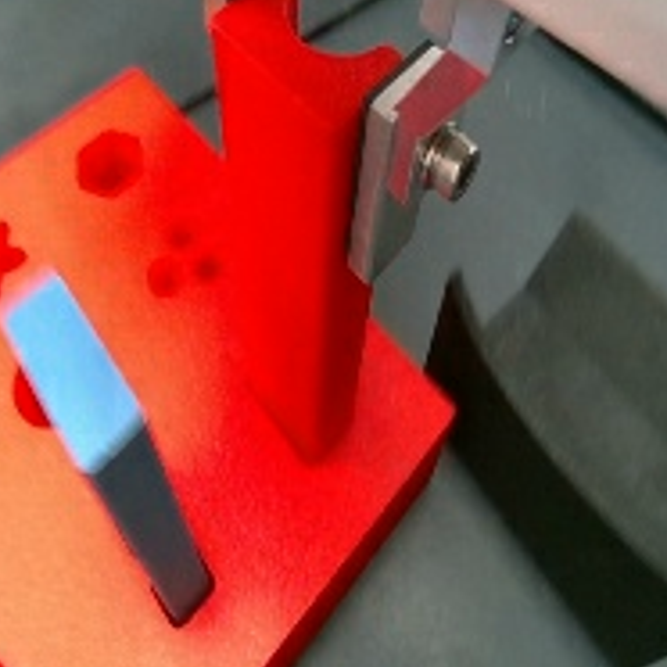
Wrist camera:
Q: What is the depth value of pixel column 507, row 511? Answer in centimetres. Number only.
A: 26.2
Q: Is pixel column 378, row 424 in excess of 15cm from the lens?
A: yes
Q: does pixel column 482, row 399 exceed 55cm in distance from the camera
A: no
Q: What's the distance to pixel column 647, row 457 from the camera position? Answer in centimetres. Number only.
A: 27.5
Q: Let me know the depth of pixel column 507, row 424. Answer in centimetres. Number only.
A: 23.6
